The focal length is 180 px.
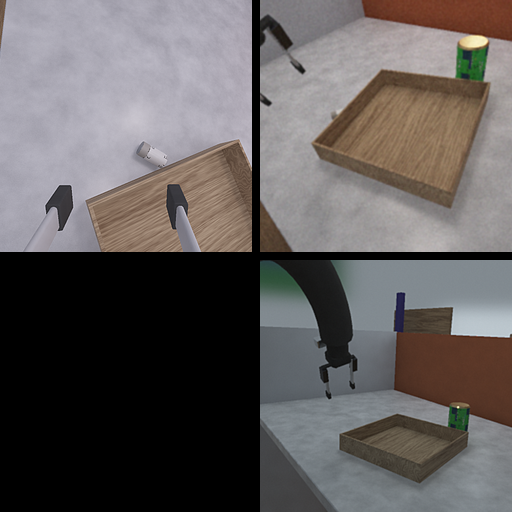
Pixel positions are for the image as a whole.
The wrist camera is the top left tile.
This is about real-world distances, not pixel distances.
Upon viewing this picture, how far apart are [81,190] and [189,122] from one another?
244 millimetres

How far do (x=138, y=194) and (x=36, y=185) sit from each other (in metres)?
0.157

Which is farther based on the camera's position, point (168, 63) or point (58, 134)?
point (168, 63)

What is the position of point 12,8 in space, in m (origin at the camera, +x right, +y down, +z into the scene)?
(-0.198, -0.206, 0.331)

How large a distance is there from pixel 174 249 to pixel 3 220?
257 millimetres

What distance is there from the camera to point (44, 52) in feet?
1.070

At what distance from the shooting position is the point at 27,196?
0.264m

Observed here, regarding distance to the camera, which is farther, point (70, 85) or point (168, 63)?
point (168, 63)

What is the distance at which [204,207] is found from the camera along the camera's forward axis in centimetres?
33.0

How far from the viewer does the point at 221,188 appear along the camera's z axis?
1.147 ft

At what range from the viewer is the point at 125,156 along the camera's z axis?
0.317 metres

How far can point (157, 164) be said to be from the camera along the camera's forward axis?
31.0 cm

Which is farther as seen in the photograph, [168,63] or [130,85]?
[168,63]

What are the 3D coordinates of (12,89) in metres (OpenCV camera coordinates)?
(-0.177, -0.057, 0.296)

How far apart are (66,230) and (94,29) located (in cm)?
35.7

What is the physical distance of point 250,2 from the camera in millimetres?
554

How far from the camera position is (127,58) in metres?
0.371
